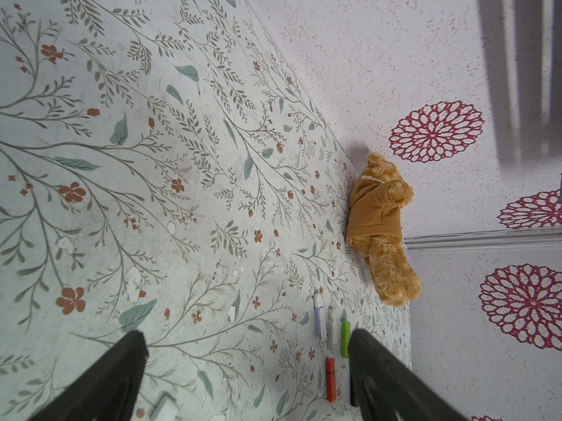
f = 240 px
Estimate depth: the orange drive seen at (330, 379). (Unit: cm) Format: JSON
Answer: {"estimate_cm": 40.1}
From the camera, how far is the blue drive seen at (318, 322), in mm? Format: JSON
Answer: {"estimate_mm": 397}
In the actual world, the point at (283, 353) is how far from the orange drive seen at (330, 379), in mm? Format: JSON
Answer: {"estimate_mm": 129}
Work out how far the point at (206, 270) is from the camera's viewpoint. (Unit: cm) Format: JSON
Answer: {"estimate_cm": 25.0}
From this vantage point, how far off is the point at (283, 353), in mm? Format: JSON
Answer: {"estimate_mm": 329}
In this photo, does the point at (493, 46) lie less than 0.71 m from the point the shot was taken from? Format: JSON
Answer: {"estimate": true}
